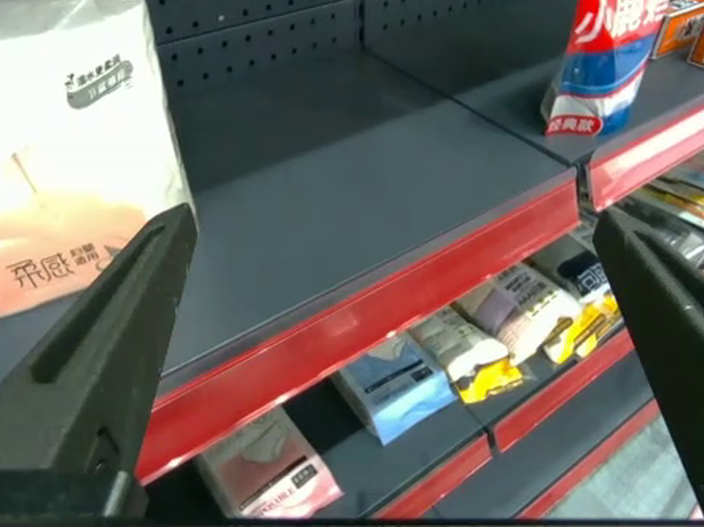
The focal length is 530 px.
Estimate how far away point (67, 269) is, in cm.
31.3
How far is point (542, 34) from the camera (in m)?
0.605
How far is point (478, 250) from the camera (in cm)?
37.1
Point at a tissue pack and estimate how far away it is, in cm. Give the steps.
Pixel: (394, 386)
Edges: (356, 411), (434, 361)
Size in pixels = sqrt((434 - 356)**2 + (411 - 361)**2) = 93 px
Real size ~ 12.6 cm
Distance from the camera = focal length * real size / size in pixels = 530 * 12.6 / 93 = 71.8 cm
